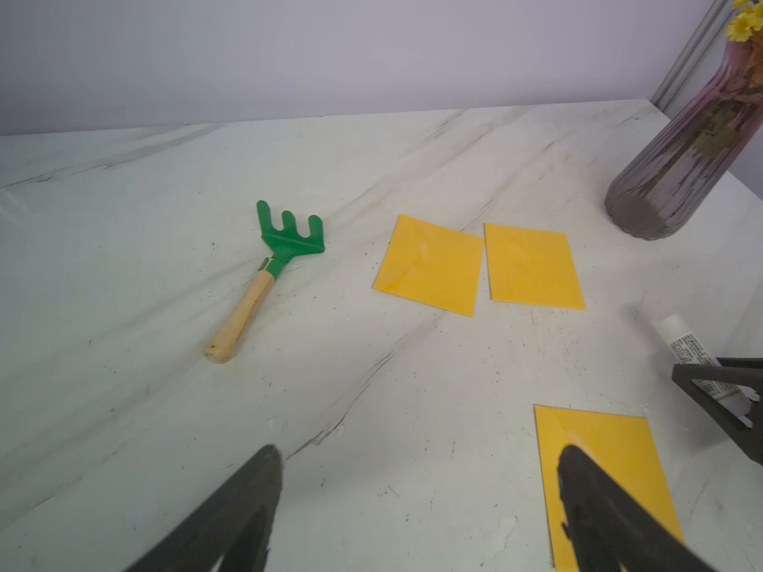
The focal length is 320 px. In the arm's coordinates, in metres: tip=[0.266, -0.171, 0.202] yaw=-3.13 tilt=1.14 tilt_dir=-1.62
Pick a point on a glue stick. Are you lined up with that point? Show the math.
Glue stick: at (687, 347)
Where the gripper would land if lowered straight down: (392, 514)
Error right in the picture ≈ 0.265 m
Error up in the picture ≈ 0.119 m
Picture right, in the arm's axes = (cos(yaw), sin(yaw)) = (cos(-3.13), sin(-3.13)) = (-1.000, -0.012)
Picture up, in the arm's axes = (-sin(yaw), cos(yaw)) = (0.012, -1.000)
Move = error right × picture right + error up × picture up = 0.265 × (-1.000, -0.012) + 0.119 × (0.012, -1.000) = (-0.264, -0.122) m
New position = tip + move = (0.266, -0.171) + (-0.264, -0.122) = (0.002, -0.293) m
Distance to move = √((-0.264)² + (-0.122)²) = 0.291 m
Lined up (within 0.02 m)? 0.291 ≥ 0.02, so no
